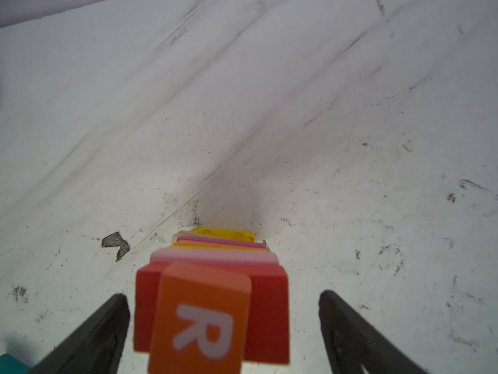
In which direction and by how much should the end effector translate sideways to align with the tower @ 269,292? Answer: Roughly 1.9cm right for the tower @ 269,292.
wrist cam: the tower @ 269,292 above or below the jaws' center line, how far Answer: Estimate: 1.8cm up.
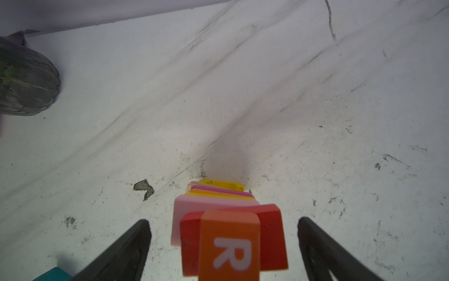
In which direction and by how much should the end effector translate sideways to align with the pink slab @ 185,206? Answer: Roughly 2.4cm left for the pink slab @ 185,206.
